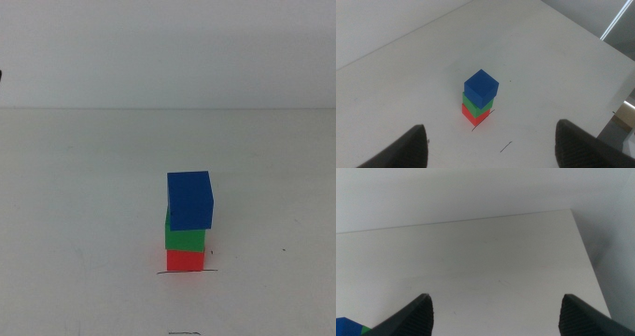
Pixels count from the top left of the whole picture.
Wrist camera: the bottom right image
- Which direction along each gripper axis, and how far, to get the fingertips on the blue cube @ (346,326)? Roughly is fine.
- 10 in left, 7 in down and 8 in forward
